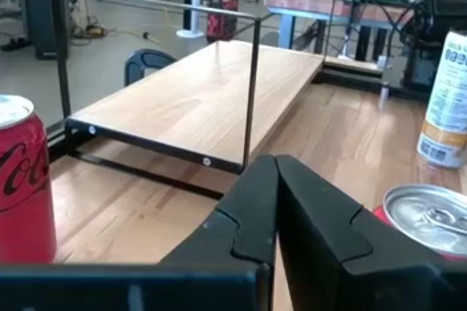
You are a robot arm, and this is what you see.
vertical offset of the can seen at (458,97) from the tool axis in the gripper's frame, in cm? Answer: 10.5 down
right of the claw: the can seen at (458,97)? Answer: yes
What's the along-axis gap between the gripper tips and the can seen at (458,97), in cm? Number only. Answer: 35.7
